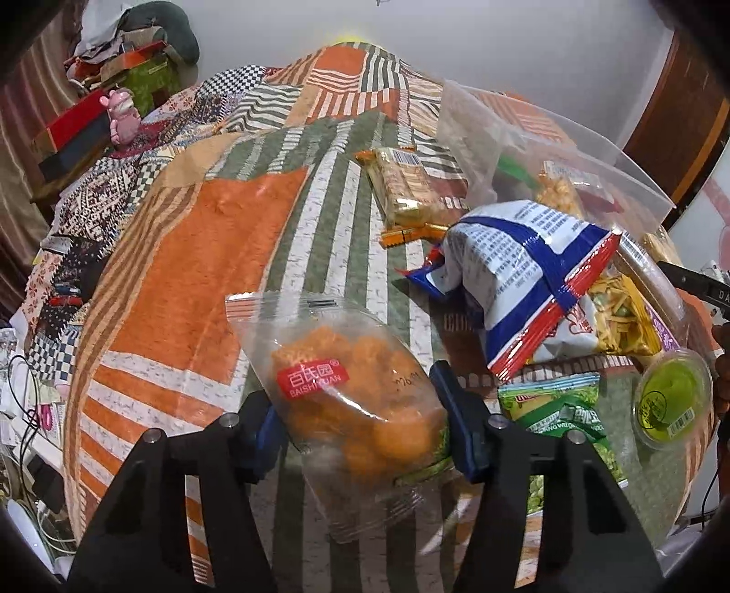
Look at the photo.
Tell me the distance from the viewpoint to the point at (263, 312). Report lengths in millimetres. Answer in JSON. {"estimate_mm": 100}
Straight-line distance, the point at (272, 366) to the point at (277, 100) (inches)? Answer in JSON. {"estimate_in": 20.7}
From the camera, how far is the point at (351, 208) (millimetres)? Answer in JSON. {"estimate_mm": 191}
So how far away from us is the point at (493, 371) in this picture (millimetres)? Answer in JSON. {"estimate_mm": 98}
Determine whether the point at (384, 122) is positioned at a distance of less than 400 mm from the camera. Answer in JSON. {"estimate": true}
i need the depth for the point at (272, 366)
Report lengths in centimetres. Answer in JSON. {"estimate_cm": 8.6}
